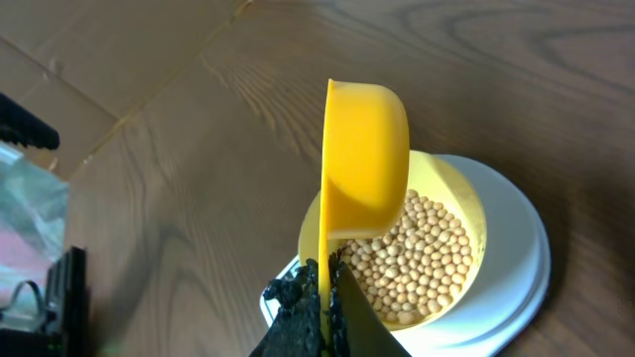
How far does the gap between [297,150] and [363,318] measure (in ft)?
1.17

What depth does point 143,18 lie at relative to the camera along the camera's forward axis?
73.3 centimetres

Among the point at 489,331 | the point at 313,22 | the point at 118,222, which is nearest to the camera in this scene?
the point at 489,331

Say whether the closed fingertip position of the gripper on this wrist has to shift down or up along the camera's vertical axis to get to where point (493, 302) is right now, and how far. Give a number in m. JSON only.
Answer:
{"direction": "down", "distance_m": 0.040}

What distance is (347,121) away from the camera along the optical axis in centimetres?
10.6

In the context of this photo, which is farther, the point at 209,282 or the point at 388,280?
the point at 209,282

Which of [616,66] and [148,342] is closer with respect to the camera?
[616,66]

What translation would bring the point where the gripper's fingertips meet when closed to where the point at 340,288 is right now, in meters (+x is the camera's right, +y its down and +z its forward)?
(0.007, -0.008, -0.017)

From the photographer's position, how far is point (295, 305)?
0.247 ft

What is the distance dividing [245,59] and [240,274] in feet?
1.49

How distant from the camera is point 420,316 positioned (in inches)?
7.70

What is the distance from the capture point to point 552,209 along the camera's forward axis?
23.2 centimetres

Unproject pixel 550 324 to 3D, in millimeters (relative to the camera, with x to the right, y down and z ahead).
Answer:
(147, 92, 199)

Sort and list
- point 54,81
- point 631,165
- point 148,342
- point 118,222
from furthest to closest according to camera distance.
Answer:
point 54,81 → point 118,222 → point 148,342 → point 631,165

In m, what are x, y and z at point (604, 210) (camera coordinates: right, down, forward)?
(0.197, 0.023, 0.216)

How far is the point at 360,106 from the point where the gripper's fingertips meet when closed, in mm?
62

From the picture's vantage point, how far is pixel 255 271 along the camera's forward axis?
0.34 m

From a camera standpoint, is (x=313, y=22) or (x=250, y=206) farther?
(x=313, y=22)

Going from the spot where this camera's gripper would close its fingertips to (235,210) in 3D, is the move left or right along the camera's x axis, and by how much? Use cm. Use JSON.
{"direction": "left", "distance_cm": 10.0}

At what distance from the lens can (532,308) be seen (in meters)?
0.19

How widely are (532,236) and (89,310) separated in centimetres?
54.5

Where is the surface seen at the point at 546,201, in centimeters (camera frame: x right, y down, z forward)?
(17.2, 1.9, 23.7)

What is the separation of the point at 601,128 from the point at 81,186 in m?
0.89

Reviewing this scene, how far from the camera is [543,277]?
0.19 meters

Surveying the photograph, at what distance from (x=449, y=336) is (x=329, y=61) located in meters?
0.40

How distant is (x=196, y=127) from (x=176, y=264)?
0.896 ft

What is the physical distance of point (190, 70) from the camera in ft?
2.53
